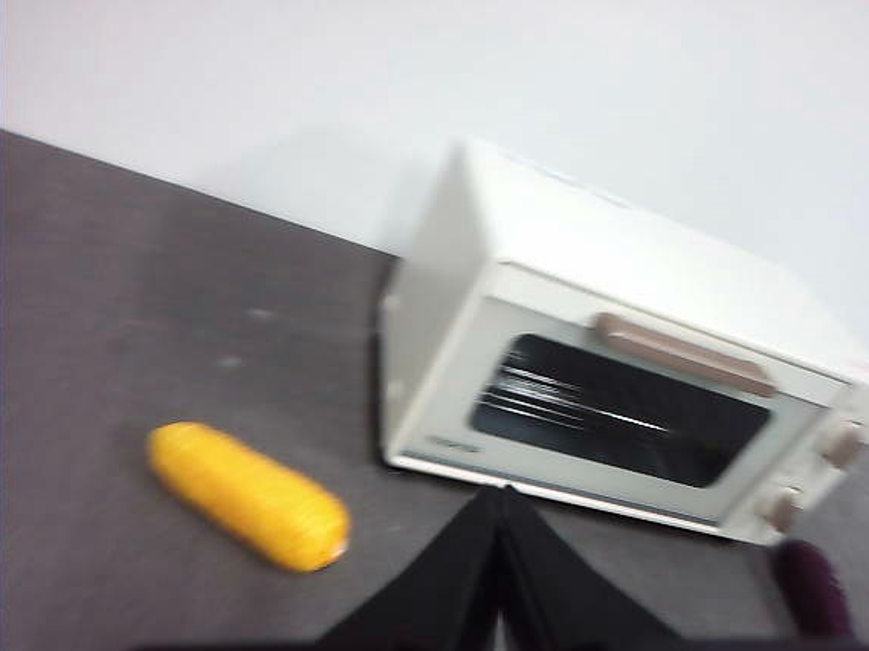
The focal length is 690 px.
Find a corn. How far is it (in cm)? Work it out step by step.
Pixel: (269, 505)
Endpoints: (156, 429), (341, 553)
Apparent span = sqrt((341 - 156)^2 + (553 - 429)^2) = 223 px
Physical span: about 13.5 cm
Depth = focal length * physical span / apparent span = 690 * 13.5 / 223 = 41.8 cm
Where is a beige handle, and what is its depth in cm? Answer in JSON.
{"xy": [626, 336], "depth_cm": 41.7}
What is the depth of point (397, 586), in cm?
9.1
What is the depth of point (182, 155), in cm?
68.3
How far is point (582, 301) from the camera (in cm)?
42.2
